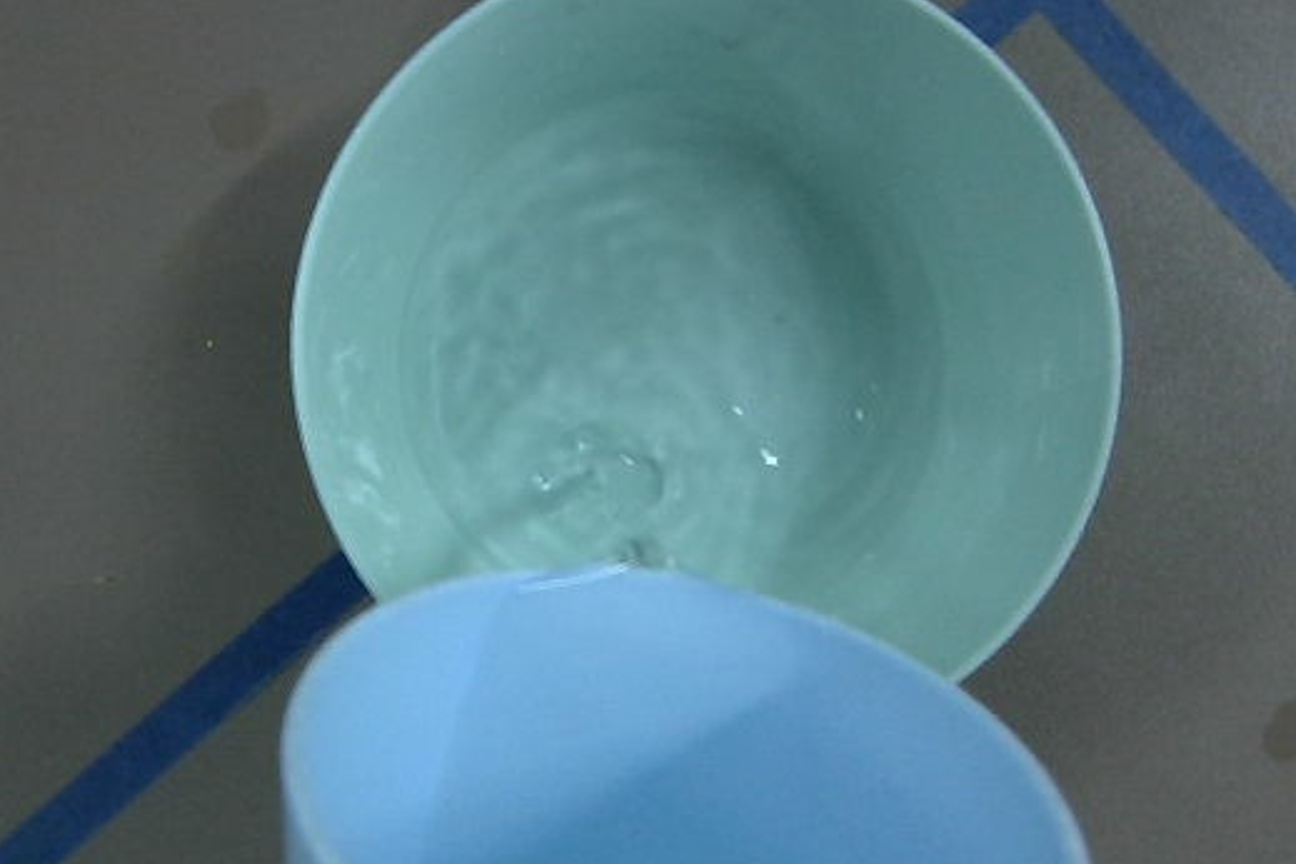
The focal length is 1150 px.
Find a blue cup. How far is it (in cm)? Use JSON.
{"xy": [613, 780], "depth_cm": 15.6}
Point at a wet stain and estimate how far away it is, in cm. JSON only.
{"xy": [240, 121], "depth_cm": 21.6}
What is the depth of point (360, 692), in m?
0.138
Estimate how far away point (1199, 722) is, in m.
0.209
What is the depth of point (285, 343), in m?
0.215
